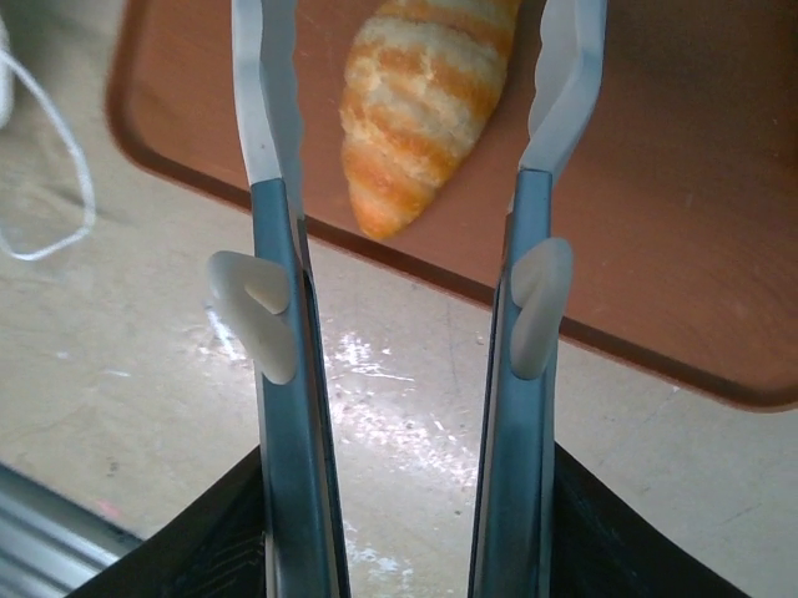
Could the gripper sweep through the whole left half of the photo and hit the part of the reddish-brown tray at (677, 193)?
No
Which direction, left or right, would you tug the reddish-brown tray at (677, 193) to get it nearer the middle of the image?
Left
